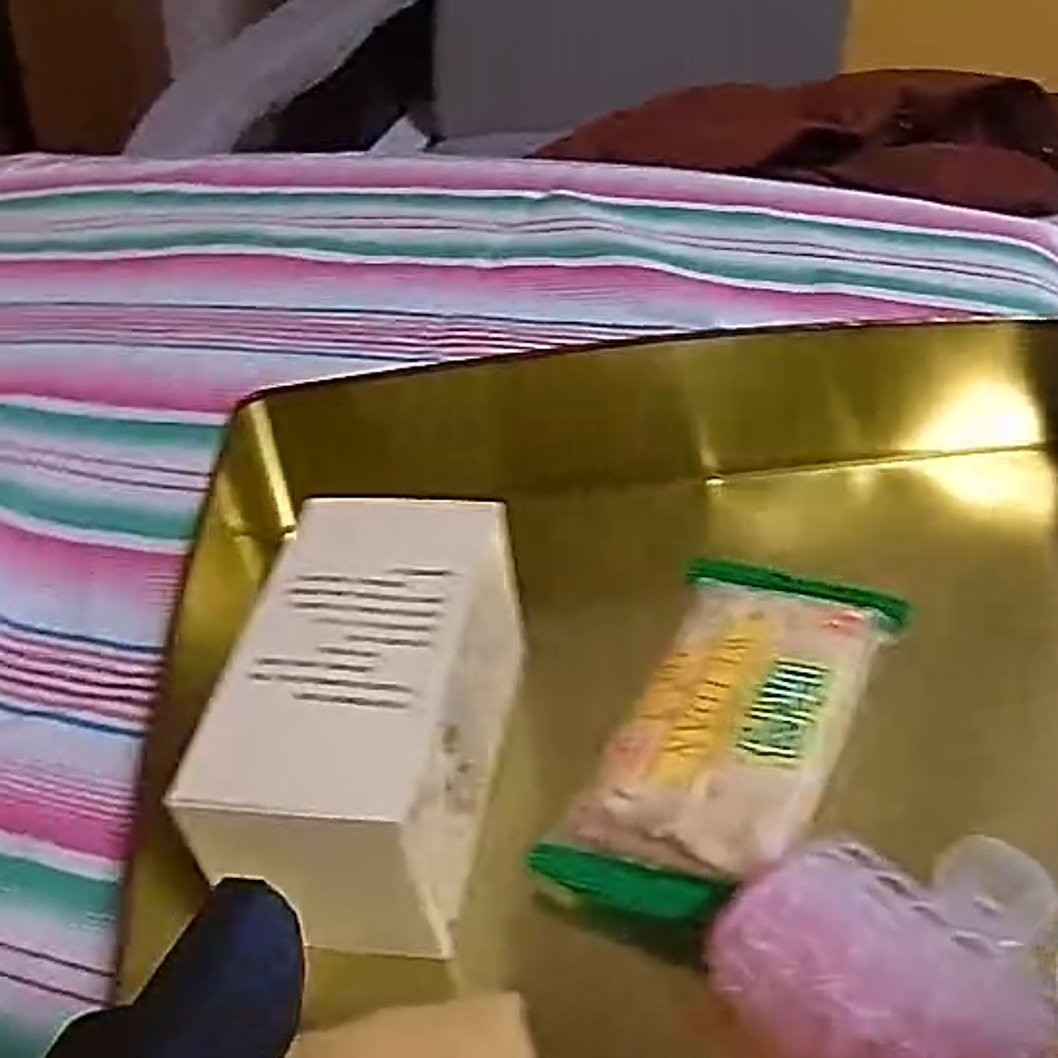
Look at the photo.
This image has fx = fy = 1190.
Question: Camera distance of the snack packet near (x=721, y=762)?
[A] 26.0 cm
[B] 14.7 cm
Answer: [A] 26.0 cm

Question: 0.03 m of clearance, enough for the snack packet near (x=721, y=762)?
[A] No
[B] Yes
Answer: [A] No

